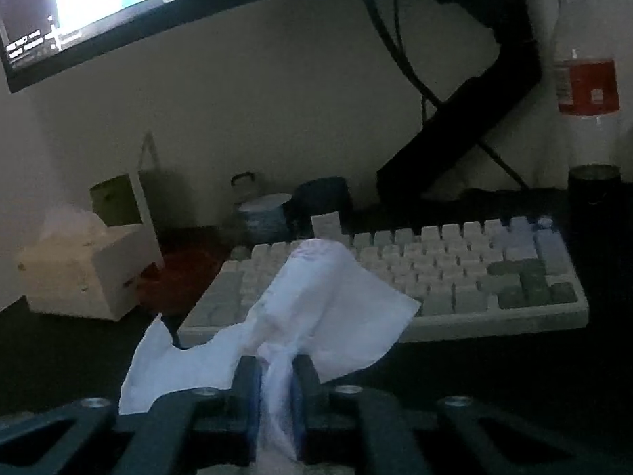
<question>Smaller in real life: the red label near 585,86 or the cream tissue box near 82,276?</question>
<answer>red label</answer>
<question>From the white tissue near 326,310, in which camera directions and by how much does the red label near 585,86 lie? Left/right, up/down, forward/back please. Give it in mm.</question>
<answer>right 251 / up 153 / forward 199</answer>
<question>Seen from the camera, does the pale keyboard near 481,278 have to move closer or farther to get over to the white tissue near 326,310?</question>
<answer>closer</answer>
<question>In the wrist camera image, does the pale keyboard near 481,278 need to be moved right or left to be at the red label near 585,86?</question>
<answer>right</answer>
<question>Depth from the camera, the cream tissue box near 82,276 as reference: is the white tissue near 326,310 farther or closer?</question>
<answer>closer</answer>
